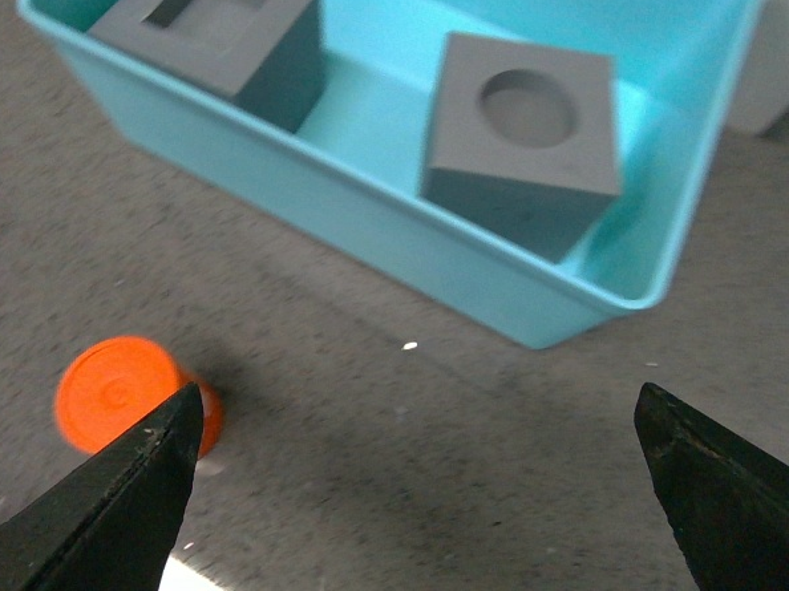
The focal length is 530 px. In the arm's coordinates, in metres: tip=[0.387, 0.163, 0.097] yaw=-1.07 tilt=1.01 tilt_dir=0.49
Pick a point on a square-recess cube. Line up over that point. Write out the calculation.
Square-recess cube: at (226, 23)
Going straight down, the gripper lands at: (369, 494)
Error right in the image ~ -0.086 m
Error up in the image ~ 0.235 m
Image right, in the arm's axes = (cos(yaw), sin(yaw)) = (cos(-1.07), sin(-1.07)) = (0.480, -0.877)
Image up, in the arm's axes = (-sin(yaw), cos(yaw)) = (0.877, 0.480)
Move = error right * image right + error up * image up = -0.086 * (0.480, -0.877) + 0.235 * (0.877, 0.480) = (0.165, 0.188) m
Goal = tip + move = (0.387, 0.163) + (0.165, 0.188) = (0.552, 0.351) m
Distance to move = sqrt(0.165**2 + 0.188**2) = 0.250 m
Lined up already (within 0.02 m)? 0.250 >= 0.02, so no
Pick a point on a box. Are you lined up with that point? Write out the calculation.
Box: at (672, 16)
Going straight down, the gripper lands at: (369, 494)
Error right in the image ~ 0.186 m
Error up in the image ~ 0.275 m
Image right, in the arm's axes = (cos(yaw), sin(yaw)) = (cos(-1.07), sin(-1.07)) = (0.480, -0.877)
Image up, in the arm's axes = (-sin(yaw), cos(yaw)) = (0.877, 0.480)
Move = error right * image right + error up * image up = 0.186 * (0.480, -0.877) + 0.275 * (0.877, 0.480) = (0.330, -0.031) m
Goal = tip + move = (0.387, 0.163) + (0.330, -0.031) = (0.717, 0.132) m
Distance to move = sqrt(0.330**2 + (-0.031)**2) = 0.331 m
Lined up (within 0.02 m)? 0.331 >= 0.02, so no
